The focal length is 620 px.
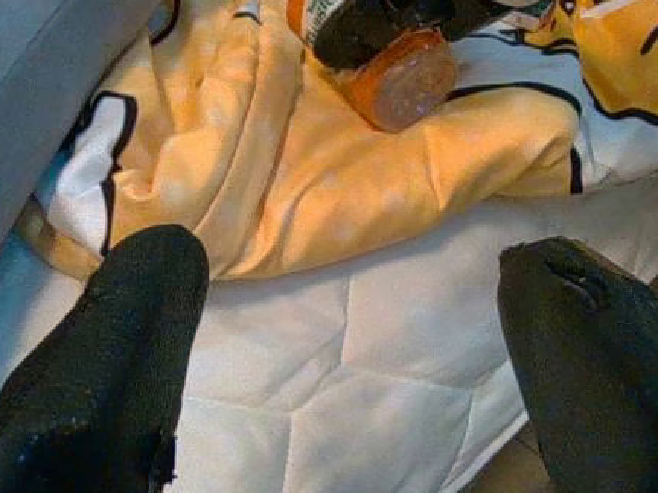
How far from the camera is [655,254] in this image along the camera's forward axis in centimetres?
44.4

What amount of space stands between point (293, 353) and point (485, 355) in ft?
0.372

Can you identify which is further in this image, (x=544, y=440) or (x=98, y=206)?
(x=98, y=206)

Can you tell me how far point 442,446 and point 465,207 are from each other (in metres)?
0.133

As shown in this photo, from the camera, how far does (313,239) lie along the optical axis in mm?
277

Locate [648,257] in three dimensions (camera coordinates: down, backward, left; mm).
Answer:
(8, -439, -219)

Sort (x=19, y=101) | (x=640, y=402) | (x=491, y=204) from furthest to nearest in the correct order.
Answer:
(x=491, y=204) → (x=19, y=101) → (x=640, y=402)

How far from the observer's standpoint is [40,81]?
0.254 metres

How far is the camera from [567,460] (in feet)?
0.272

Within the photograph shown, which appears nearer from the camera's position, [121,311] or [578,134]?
[121,311]

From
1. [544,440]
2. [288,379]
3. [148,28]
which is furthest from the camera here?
[148,28]

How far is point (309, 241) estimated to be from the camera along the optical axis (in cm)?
27.7

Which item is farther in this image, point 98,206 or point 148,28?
point 148,28

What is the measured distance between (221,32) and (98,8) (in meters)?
0.090

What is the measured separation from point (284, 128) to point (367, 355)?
0.383 feet

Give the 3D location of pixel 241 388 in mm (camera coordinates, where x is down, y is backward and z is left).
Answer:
(64, -284, 40)

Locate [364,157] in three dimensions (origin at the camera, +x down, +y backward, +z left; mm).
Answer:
(-41, -288, -16)

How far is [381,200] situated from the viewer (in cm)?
28.1

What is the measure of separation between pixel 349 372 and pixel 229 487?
0.075 metres

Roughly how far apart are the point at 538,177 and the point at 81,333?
0.275 metres

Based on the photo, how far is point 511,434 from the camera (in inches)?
15.41

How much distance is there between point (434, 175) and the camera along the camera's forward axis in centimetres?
29.1

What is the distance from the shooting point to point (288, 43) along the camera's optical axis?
0.315 meters
